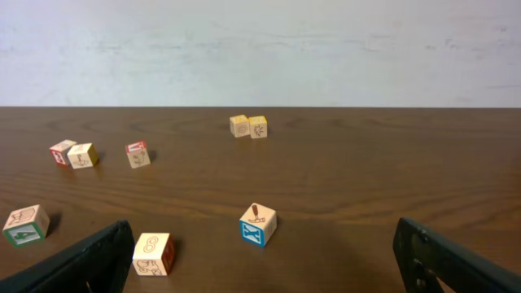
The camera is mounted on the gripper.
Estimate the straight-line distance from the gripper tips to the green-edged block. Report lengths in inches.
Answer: 13 inches
